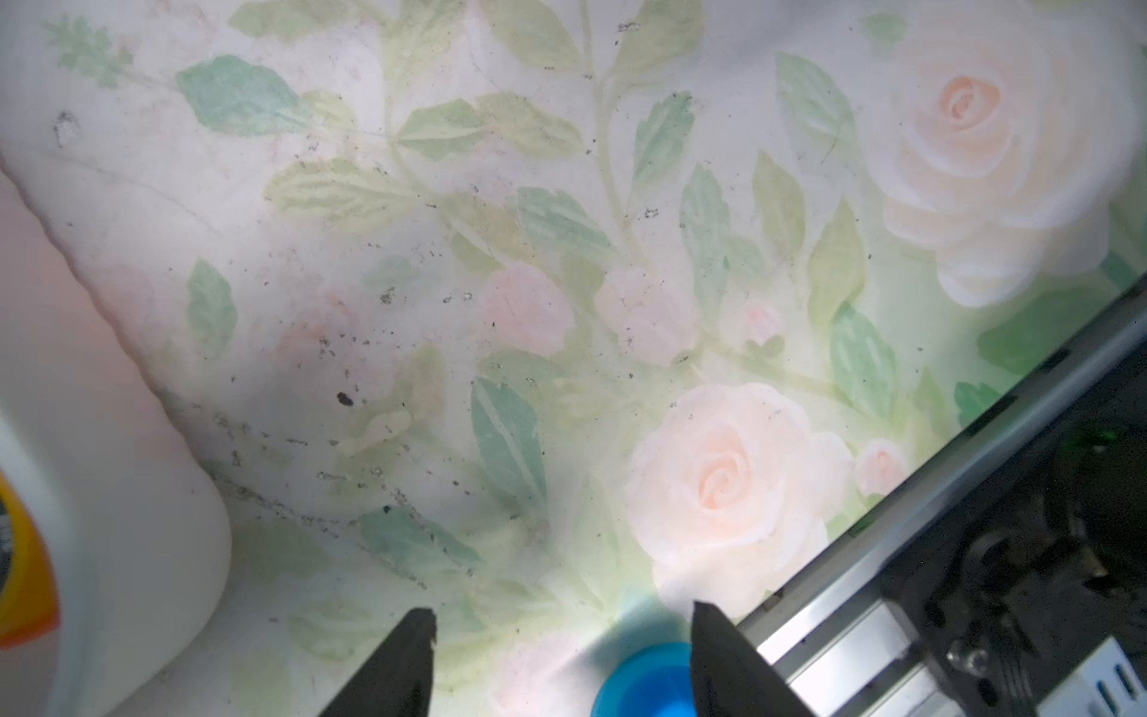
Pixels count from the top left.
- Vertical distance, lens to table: 16.1 cm.
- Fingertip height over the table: 6.3 cm.
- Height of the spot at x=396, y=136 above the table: 0.0 cm.
